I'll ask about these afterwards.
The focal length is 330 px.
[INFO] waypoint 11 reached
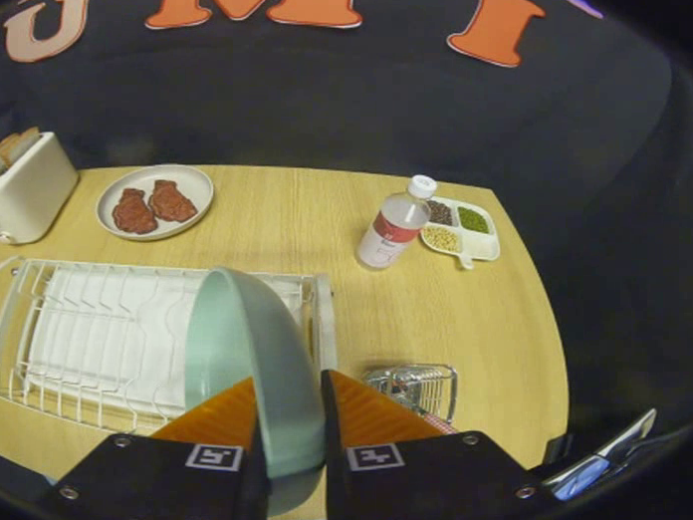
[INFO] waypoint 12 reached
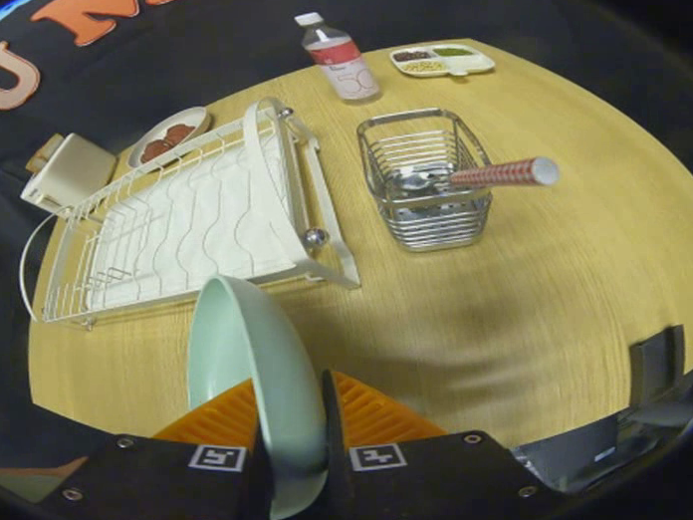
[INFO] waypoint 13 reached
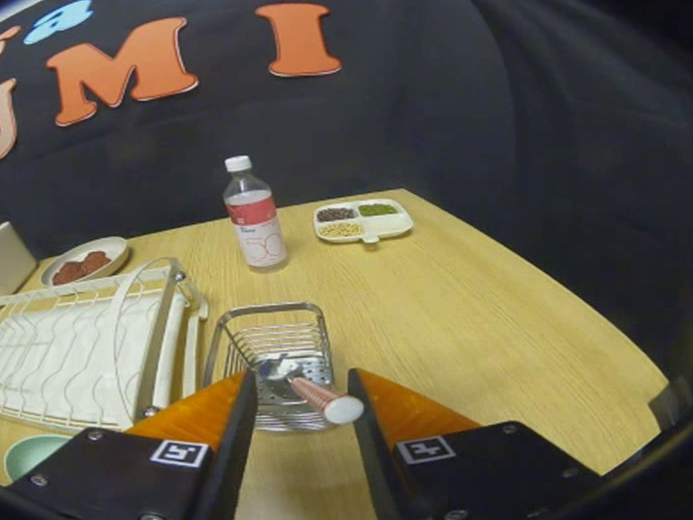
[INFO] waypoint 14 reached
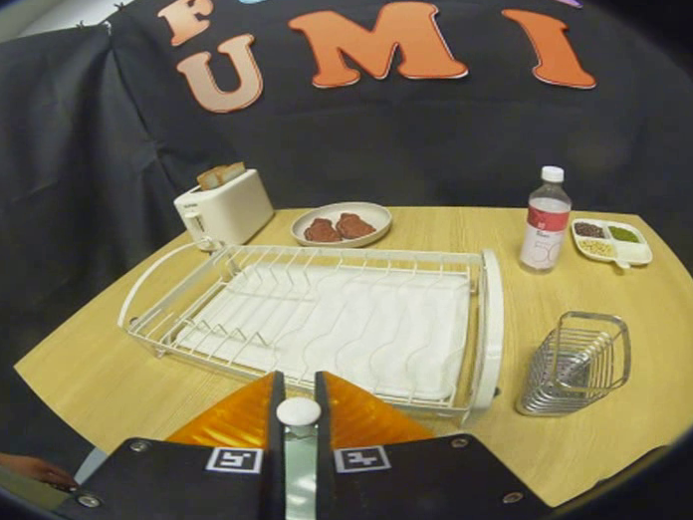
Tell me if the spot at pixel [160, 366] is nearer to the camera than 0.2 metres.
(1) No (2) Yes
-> (1) No
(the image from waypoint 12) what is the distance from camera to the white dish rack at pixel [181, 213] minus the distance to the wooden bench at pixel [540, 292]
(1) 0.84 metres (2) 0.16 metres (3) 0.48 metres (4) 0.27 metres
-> (2) 0.16 metres
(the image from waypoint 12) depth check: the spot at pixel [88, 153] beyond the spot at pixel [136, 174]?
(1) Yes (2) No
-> (1) Yes
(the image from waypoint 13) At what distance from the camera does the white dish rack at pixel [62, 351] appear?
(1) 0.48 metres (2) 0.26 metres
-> (2) 0.26 metres
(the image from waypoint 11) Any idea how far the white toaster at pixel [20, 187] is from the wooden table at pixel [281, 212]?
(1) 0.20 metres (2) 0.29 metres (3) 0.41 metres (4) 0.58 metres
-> (3) 0.41 metres
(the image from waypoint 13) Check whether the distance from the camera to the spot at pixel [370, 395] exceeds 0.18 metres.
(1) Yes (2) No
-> (2) No
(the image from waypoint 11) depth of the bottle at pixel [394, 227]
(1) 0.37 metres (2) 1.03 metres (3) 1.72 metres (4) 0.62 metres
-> (1) 0.37 metres
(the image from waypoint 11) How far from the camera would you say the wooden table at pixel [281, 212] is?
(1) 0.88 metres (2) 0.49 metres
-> (2) 0.49 metres
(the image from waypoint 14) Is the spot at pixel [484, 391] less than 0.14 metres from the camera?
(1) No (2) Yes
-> (1) No
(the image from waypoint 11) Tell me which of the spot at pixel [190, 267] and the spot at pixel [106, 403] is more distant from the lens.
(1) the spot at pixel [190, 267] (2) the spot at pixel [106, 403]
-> (1) the spot at pixel [190, 267]
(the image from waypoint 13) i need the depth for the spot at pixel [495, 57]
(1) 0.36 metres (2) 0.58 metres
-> (2) 0.58 metres
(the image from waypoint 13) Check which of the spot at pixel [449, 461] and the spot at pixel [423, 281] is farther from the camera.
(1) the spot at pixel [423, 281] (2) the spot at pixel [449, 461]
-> (1) the spot at pixel [423, 281]
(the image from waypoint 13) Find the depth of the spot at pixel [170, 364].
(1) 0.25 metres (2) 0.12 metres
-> (1) 0.25 metres
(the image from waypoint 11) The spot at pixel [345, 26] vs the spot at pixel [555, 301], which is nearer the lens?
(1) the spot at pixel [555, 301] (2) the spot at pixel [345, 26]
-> (2) the spot at pixel [345, 26]
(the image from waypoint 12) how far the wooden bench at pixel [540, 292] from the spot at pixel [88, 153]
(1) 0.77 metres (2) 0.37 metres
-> (1) 0.77 metres
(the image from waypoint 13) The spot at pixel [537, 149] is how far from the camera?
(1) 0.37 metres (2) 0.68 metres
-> (2) 0.68 metres
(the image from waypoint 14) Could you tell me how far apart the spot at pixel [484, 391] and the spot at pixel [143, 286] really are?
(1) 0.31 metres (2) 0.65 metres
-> (2) 0.65 metres
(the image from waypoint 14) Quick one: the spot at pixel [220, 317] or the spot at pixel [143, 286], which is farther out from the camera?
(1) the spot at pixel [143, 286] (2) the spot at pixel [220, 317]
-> (1) the spot at pixel [143, 286]
